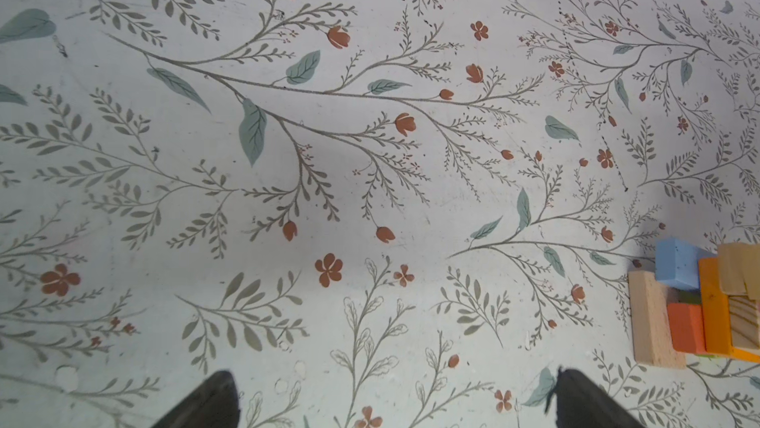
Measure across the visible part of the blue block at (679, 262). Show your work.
True span: about 3.2 cm
Opposite edges: (670, 286), (688, 243)
Span in the image = sqrt((688 - 670)^2 + (286 - 243)^2) = 47 px
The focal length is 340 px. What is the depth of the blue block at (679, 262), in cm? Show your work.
Depth = focal length * true span / span in the image = 340 * 3.2 / 47 = 23.1 cm
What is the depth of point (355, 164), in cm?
22.0
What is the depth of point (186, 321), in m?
0.174
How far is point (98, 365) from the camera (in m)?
0.160
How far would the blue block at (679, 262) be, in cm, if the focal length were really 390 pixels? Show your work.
Depth = focal length * true span / span in the image = 390 * 3.2 / 47 = 26.6 cm
